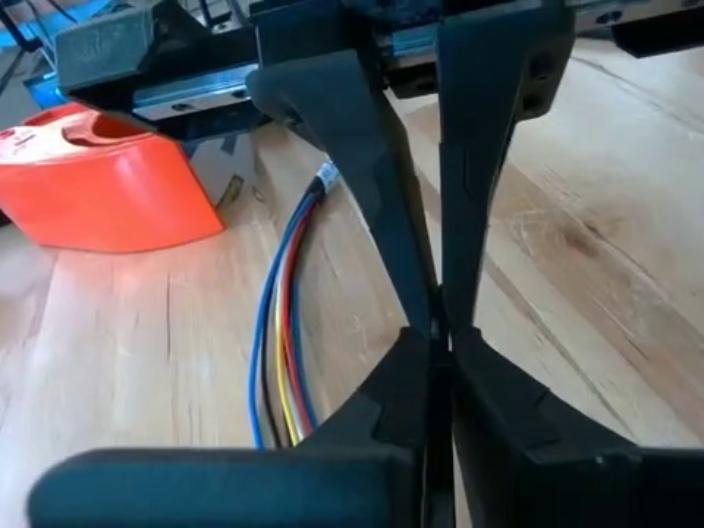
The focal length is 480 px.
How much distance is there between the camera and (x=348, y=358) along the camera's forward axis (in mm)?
192

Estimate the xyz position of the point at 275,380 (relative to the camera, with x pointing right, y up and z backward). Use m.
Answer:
(-0.030, -0.047, -0.194)

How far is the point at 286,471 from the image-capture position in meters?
0.04

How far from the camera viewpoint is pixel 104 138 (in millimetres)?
263

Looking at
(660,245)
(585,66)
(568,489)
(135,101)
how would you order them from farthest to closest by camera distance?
1. (585,66)
2. (660,245)
3. (135,101)
4. (568,489)

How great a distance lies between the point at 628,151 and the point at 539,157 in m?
0.04

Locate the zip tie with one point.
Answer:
(440, 336)

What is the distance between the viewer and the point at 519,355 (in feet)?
0.56

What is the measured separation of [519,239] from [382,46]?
11.9 centimetres

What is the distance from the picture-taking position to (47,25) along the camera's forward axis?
148.1 centimetres

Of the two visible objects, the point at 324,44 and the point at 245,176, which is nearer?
the point at 324,44

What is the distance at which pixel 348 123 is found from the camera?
114 millimetres

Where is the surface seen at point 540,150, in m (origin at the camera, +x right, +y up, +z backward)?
(0.103, 0.062, -0.251)

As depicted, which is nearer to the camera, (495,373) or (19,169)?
(495,373)

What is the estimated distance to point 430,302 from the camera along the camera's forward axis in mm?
117

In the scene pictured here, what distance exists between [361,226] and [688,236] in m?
0.15

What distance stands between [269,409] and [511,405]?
0.443 feet

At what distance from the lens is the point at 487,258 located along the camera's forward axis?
0.21 m
